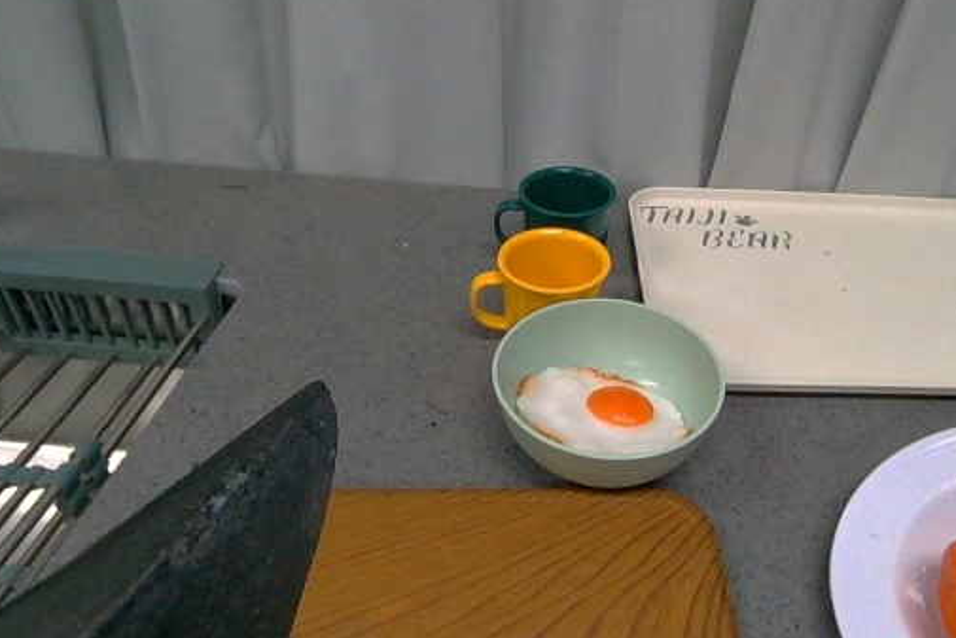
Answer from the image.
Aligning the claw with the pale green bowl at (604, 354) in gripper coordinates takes 0.9cm to the right and 22.7cm down.
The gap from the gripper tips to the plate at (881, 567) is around 35.1cm.
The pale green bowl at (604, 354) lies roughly 39.5cm from the fingertips.
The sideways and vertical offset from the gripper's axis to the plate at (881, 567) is 14.8cm to the right and 26.1cm down.
